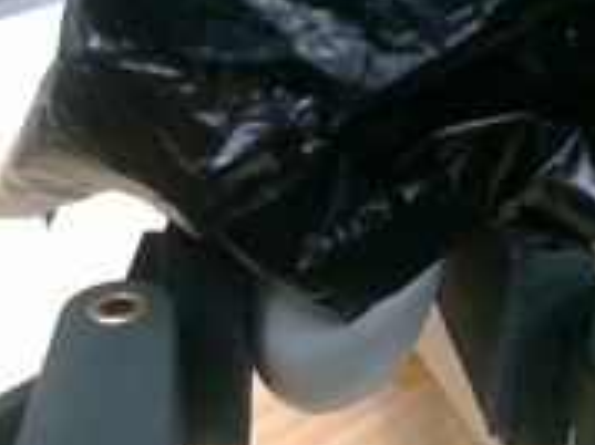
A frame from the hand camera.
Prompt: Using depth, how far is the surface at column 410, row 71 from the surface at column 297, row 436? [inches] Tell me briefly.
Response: Straight line: 9 inches.

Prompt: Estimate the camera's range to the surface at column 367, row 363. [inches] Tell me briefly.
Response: 4 inches from the camera.

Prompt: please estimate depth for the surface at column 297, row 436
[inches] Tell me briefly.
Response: Around 11 inches.

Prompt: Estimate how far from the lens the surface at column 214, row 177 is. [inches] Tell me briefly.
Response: 3 inches from the camera.

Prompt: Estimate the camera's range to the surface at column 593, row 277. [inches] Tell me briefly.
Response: Maybe 3 inches.

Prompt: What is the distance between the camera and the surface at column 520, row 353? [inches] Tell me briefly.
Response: 3 inches or so.

